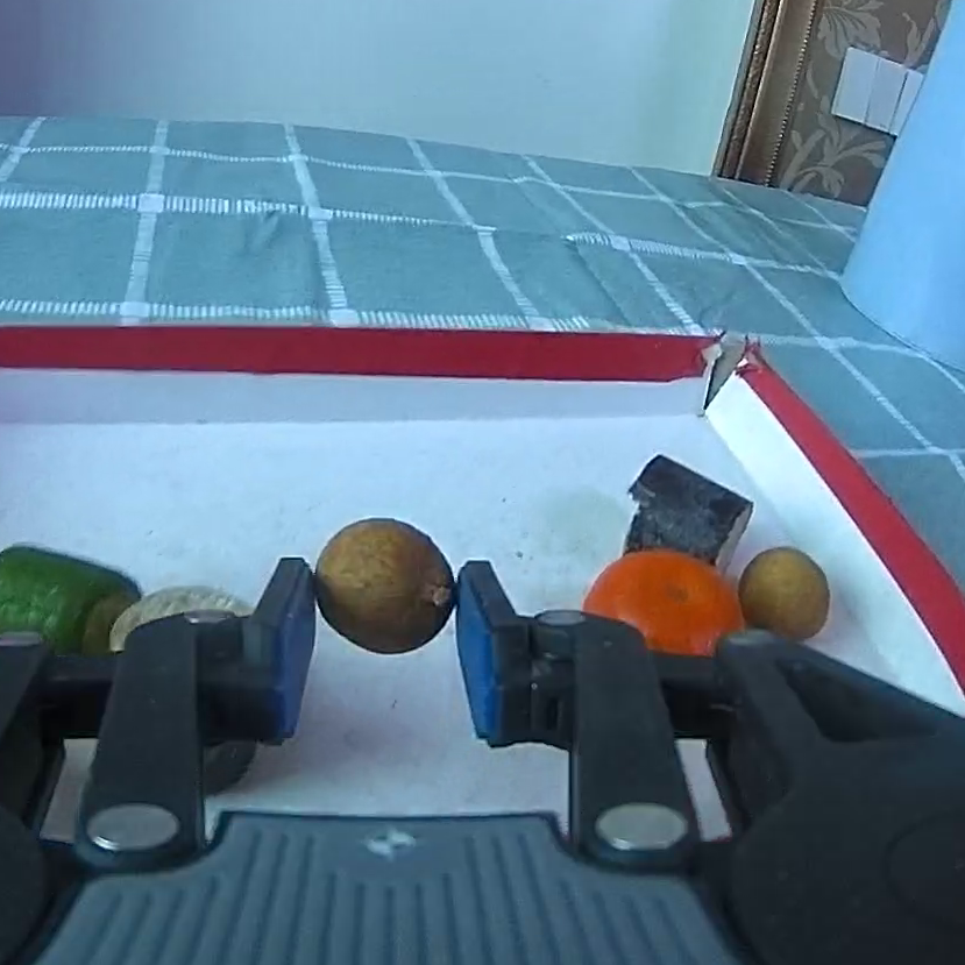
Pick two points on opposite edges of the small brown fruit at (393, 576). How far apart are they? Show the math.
Physical size ≈ 2.2 cm
Edges: (337, 632), (430, 540)
Size in the image = √((430 − 337)² + (632 − 540)²) = 131 px
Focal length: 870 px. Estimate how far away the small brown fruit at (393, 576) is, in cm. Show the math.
Distance = focal length × physical size / size in the image = 870 × 2.2 / 131 = 14.6 cm
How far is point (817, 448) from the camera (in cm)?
28.5
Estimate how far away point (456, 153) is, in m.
0.620
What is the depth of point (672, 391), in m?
0.334
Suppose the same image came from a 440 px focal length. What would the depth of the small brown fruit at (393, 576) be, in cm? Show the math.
Distance = focal length × physical size / size in the image = 440 × 2.2 / 131 = 7.4 cm
